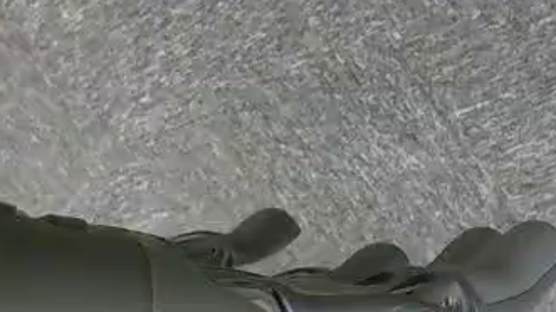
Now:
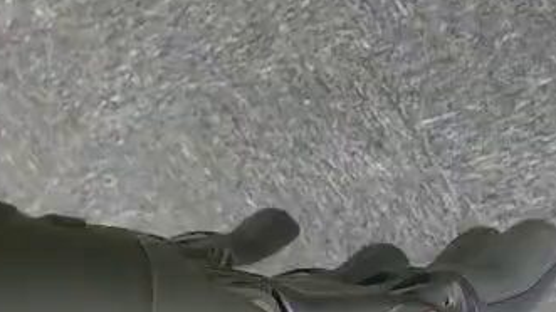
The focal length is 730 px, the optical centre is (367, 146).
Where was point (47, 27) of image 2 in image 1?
[75, 30]
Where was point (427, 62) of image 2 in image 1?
[460, 51]
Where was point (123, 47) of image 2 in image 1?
[151, 47]
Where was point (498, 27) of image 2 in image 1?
[533, 12]
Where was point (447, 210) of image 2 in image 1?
[484, 201]
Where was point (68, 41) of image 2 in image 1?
[95, 43]
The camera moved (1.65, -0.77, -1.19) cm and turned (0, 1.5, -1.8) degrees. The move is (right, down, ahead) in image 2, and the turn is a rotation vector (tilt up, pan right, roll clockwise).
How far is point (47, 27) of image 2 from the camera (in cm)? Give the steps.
Match in image 1: (75, 30)
Lens distortion: small
Corrected for the turn = (75, 30) rotated by (0, -1.5, 1.8) degrees = (56, 19)
Shift in x = 56 - 47 = 9 px, too small to triangulate
Depth ≈ 93.6 cm
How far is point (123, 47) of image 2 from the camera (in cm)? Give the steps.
Match in image 1: (151, 47)
Lens distortion: small
Corrected for the turn = (151, 47) rotated by (0, -1.5, 1.8) degrees = (133, 39)
Shift in x = 133 - 123 = 10 px
Pixels from centre = 133 - 367 = -234 px
Depth = (focal length × move right - pixels from centre × move ahead) / shift = (730 × 1.65 - (-234) × (-1.19)) / 10 = (1204.5 - 278.46) / 10 = 926.04 / 10 = 92.6 cm
